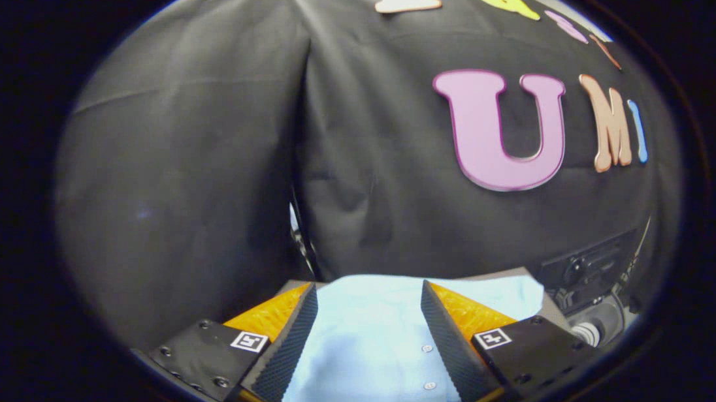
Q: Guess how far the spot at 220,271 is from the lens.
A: 22.9 centimetres
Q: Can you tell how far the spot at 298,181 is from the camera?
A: 42.3 centimetres
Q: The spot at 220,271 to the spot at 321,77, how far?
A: 43.0 centimetres
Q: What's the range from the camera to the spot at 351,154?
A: 41.6 centimetres
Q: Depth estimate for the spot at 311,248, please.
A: 46.2 centimetres
